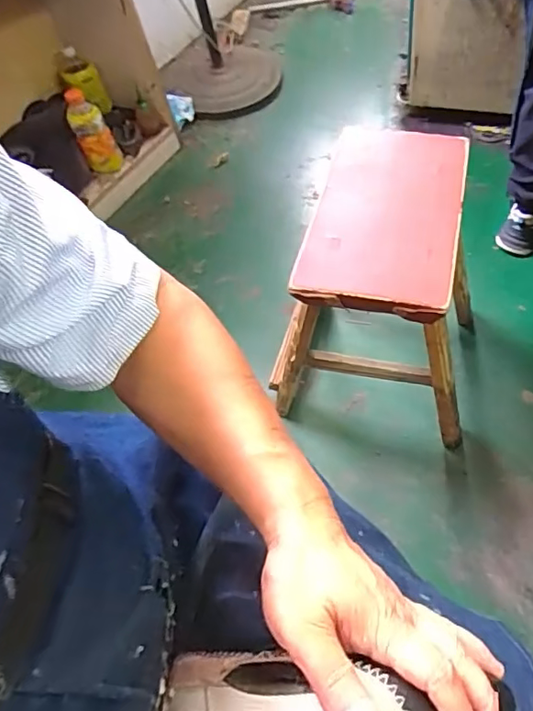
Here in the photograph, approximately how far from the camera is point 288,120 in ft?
5.195

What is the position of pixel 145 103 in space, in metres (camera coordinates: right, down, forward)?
(-0.321, -0.716, 1.487)

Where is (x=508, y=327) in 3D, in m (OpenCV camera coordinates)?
(0.548, -0.066, 1.089)

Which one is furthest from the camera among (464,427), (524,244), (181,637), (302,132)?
(302,132)

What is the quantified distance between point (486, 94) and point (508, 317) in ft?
2.286

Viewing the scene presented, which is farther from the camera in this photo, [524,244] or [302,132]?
[302,132]

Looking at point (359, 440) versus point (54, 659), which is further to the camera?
point (359, 440)

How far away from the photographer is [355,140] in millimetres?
808

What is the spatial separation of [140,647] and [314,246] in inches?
19.65

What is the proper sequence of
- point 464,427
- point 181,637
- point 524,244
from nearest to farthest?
point 181,637 → point 464,427 → point 524,244

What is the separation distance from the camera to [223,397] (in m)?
0.390

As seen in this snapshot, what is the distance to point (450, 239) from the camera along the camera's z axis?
0.678 meters

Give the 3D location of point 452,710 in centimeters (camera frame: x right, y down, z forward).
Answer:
(10.1, 18.2, 28.4)

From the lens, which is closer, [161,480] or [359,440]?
[161,480]

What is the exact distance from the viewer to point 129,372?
407mm

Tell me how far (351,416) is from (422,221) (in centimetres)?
48.5

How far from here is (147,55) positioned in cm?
137.0

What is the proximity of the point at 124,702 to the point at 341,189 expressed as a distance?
0.645 m

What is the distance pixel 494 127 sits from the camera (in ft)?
4.369

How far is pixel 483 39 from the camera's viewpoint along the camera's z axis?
1.176 m

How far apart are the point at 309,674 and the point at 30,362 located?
22.9 cm

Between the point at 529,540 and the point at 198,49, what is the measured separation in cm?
176.7

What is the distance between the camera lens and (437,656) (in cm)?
29.5
